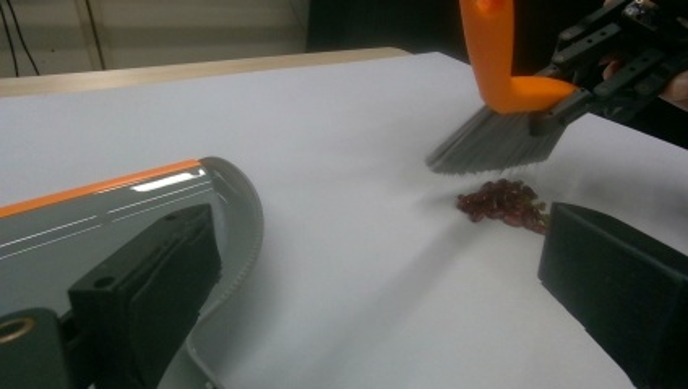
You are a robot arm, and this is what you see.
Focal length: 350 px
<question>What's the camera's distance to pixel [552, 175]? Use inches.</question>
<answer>13.6</answer>
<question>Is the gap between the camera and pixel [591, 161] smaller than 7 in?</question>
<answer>No.</answer>
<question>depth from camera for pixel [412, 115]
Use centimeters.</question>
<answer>40.4</answer>
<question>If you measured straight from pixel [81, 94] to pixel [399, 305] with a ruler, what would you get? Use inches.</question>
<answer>12.9</answer>
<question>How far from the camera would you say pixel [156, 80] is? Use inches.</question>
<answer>16.0</answer>
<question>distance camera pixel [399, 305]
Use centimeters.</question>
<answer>19.2</answer>
